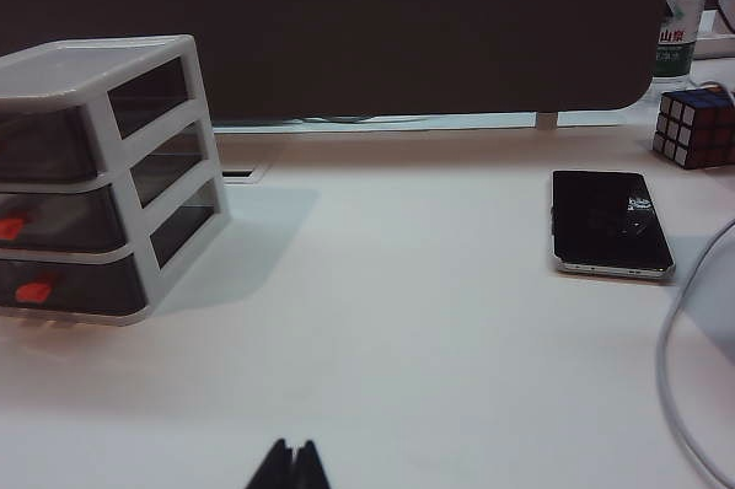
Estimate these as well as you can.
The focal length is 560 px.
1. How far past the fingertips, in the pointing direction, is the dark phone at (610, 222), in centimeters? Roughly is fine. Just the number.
31
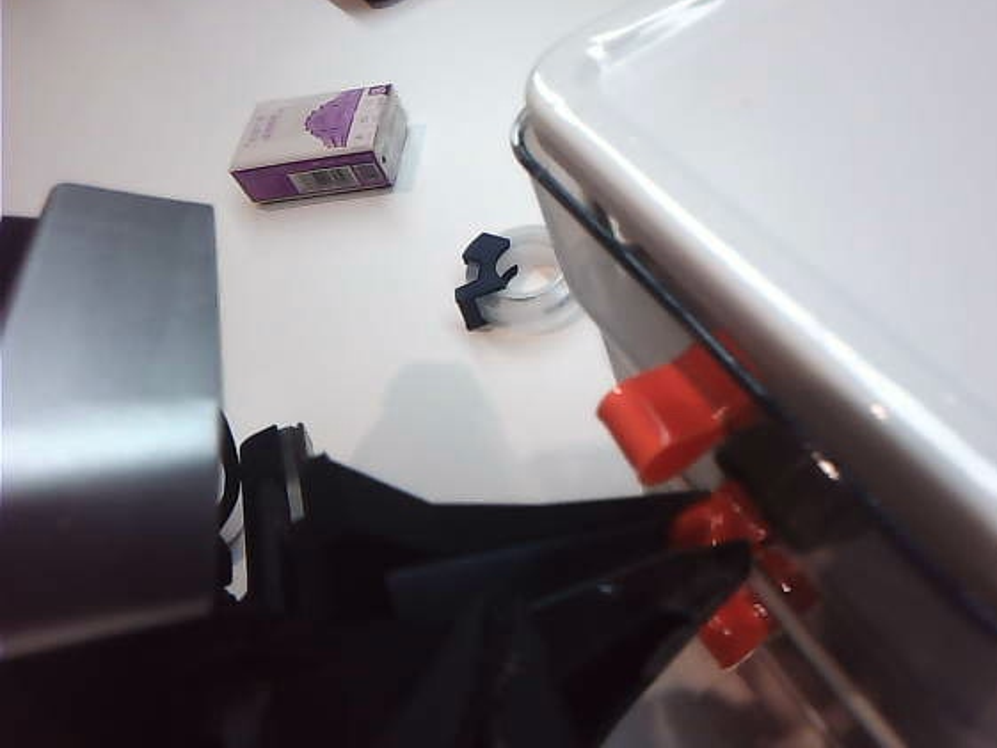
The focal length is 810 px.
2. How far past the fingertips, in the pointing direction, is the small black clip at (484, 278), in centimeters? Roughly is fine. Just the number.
22
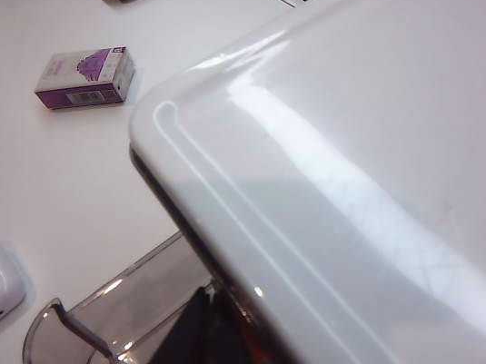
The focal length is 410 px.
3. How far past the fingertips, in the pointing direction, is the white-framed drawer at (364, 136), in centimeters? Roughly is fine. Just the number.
3
